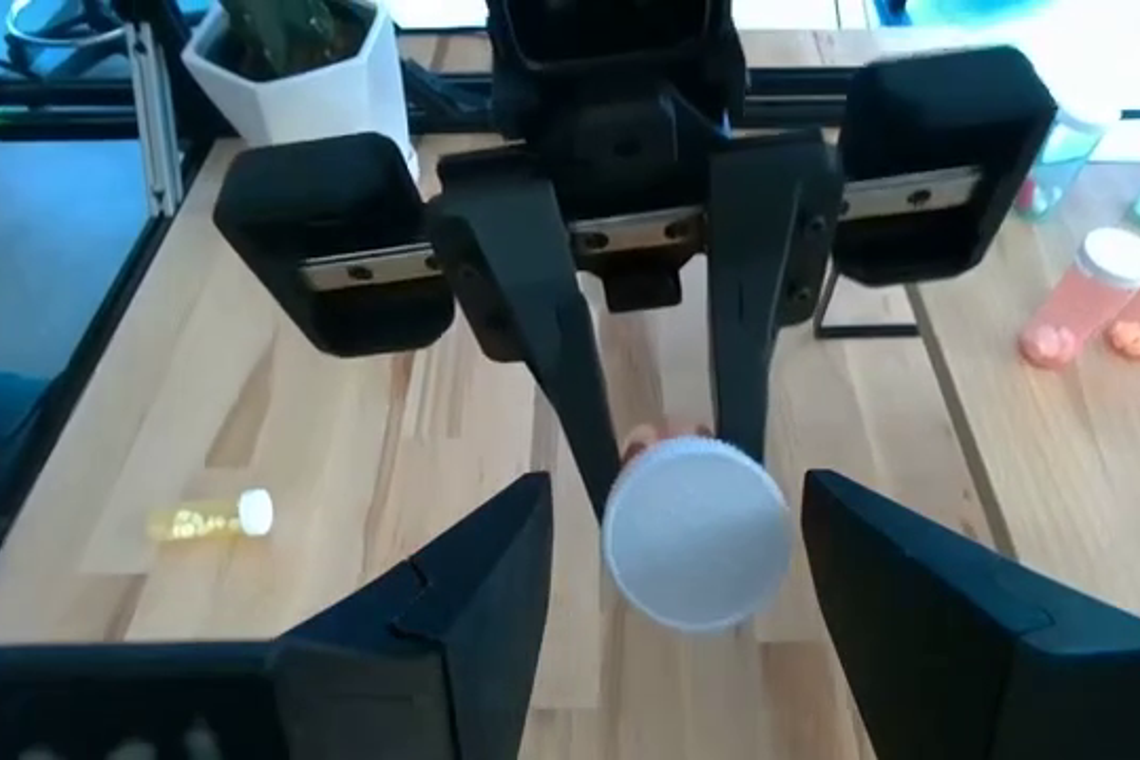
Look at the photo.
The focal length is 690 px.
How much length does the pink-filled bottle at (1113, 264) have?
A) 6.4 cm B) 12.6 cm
A)
